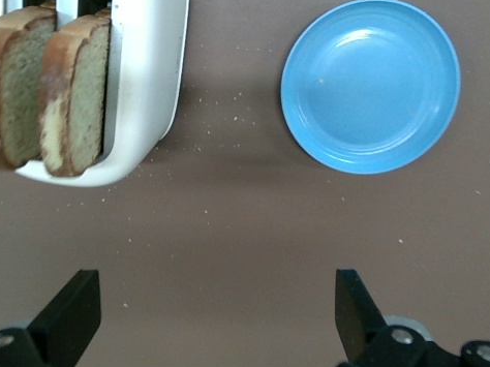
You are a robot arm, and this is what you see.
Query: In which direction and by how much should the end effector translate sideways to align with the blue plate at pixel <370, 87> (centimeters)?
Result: Right 15.5 centimeters
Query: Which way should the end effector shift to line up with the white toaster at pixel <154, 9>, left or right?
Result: Left
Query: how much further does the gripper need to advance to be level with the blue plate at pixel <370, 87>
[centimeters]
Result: Approx. 30.7 centimeters
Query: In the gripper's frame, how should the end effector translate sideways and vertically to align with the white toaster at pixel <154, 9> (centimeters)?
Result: Left 5.9 centimeters; up 13.8 centimeters
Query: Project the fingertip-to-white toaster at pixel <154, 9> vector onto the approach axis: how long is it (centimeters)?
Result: Approx. 15.4 centimeters
